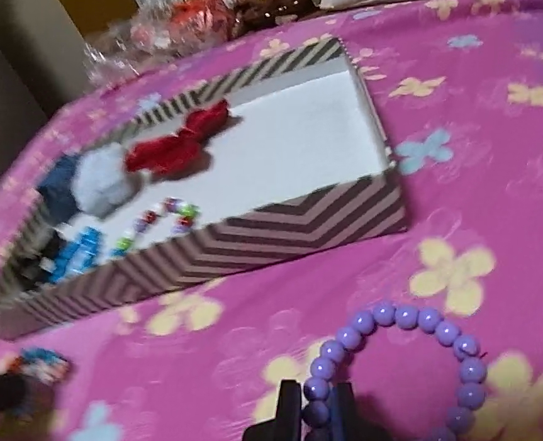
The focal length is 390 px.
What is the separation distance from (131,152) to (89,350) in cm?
17.5

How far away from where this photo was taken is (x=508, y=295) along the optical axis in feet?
0.419

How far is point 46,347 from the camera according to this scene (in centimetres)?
23.3

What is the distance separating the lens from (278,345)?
15.7 centimetres

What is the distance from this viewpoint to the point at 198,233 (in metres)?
0.175

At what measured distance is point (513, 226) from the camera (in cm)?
15.0

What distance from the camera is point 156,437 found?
14.6cm

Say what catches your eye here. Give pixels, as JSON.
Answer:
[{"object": "lilac bead bracelet", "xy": [409, 367]}]

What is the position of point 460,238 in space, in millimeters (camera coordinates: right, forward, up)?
(84, 158, -5)

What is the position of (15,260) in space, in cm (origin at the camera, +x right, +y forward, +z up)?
(-24.3, 30.6, -2.5)

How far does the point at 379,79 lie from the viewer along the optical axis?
12.04 inches

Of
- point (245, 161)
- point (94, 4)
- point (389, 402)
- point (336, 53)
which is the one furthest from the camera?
point (94, 4)

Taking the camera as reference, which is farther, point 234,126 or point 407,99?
point 234,126

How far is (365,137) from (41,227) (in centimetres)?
31.9

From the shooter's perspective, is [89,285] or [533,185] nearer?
[533,185]

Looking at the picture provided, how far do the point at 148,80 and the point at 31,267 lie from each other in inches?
21.18

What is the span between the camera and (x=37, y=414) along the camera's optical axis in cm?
19.0

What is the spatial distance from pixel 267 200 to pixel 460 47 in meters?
0.248
